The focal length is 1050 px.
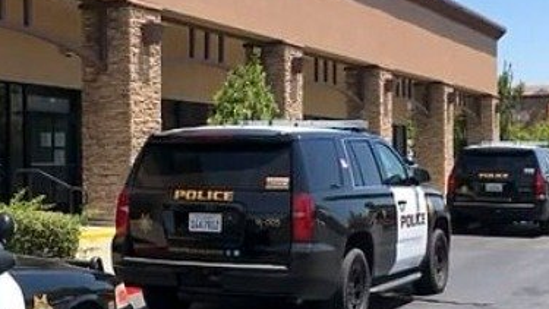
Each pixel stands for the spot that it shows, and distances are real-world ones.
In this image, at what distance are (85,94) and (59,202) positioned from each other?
9.87 ft

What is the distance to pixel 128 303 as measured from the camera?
22.3ft

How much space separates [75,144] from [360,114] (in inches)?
442

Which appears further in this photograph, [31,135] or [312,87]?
[312,87]

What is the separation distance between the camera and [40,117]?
20.0m

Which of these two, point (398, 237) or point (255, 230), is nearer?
point (255, 230)

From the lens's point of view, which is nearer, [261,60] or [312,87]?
[261,60]

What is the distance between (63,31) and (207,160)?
38.2ft

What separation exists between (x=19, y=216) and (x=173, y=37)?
12.5 meters

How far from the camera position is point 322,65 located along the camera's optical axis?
31.2 metres

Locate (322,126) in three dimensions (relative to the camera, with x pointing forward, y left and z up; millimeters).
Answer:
(10810, -488, 283)

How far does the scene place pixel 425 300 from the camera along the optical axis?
11.9 metres

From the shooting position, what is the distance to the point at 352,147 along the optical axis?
407 inches

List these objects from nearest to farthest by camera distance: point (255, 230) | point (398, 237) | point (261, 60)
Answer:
point (255, 230), point (398, 237), point (261, 60)

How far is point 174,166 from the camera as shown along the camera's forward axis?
934 centimetres

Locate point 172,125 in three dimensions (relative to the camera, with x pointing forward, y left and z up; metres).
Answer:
(24.17, 2.36, 0.68)

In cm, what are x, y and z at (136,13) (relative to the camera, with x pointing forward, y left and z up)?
(1812, 238, 244)

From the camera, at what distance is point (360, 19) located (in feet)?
93.1

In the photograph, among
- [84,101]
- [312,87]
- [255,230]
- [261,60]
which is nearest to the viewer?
[255,230]

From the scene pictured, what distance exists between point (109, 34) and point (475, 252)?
23.7 feet

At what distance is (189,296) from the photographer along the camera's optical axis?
1038 cm

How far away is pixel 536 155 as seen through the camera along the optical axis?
20.9m

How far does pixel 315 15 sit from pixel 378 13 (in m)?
4.68
